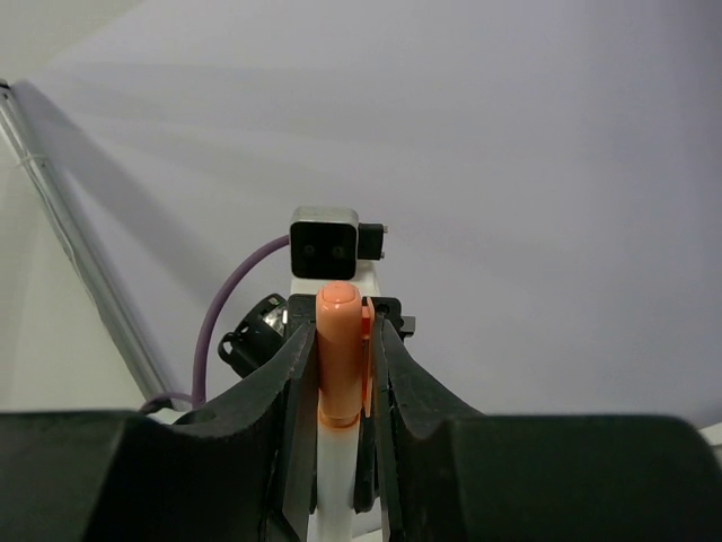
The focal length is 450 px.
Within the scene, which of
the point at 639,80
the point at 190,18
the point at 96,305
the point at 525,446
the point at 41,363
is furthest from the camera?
the point at 41,363

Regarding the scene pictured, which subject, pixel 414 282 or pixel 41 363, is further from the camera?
pixel 41 363

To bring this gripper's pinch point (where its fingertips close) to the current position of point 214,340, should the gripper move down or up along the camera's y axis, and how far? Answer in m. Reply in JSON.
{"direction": "down", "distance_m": 0.082}

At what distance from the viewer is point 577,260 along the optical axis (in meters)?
0.619

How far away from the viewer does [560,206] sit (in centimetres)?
60.9

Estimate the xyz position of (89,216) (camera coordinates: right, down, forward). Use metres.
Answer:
(-0.419, -0.089, 0.677)

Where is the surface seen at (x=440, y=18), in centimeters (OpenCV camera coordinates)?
(10.2, -33.6, 58.1)

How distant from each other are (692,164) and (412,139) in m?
0.369

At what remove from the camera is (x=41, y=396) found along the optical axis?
2.386ft

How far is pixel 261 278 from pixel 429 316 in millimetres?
252

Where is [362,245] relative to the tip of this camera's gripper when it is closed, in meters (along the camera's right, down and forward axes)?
(0.005, -0.037, 0.132)

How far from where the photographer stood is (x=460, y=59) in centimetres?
58.8

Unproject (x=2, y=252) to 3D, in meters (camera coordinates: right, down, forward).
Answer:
(-0.566, -0.034, 0.692)

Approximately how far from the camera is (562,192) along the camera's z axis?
60.5cm

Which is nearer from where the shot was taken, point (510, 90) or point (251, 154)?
point (510, 90)

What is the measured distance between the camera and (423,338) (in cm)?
66.3

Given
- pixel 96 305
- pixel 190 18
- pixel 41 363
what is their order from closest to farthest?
1. pixel 190 18
2. pixel 96 305
3. pixel 41 363

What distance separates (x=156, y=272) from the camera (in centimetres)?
68.0

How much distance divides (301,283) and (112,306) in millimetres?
514

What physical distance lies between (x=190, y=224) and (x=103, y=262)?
0.156 m

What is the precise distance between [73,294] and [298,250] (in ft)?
1.915

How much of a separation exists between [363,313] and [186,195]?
59.4 centimetres

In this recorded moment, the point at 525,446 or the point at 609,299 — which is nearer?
the point at 525,446

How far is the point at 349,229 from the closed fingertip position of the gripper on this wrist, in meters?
0.129

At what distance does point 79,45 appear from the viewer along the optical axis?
63.4 centimetres

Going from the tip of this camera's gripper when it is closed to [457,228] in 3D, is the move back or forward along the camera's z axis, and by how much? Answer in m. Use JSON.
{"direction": "forward", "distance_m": 0.480}

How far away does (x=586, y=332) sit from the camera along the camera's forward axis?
0.634m
